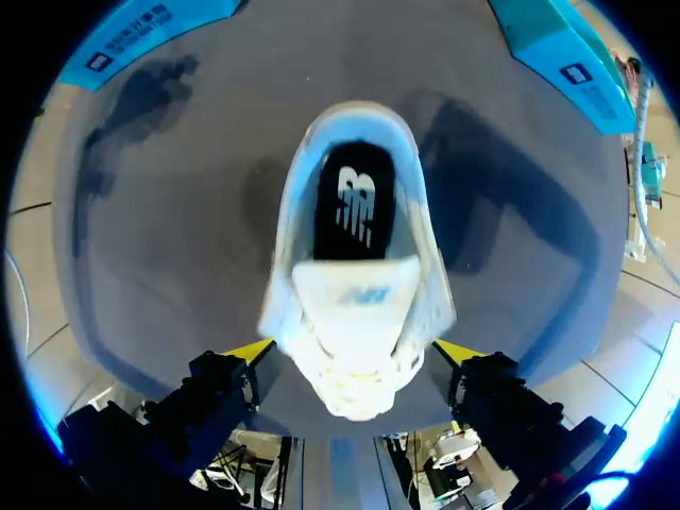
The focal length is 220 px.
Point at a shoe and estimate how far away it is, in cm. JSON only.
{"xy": [367, 217], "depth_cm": 16.3}
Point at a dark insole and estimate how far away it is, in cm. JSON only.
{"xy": [355, 199], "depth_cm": 16.0}
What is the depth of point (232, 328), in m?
0.220
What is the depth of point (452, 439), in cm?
146.5
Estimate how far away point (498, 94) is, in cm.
18.1
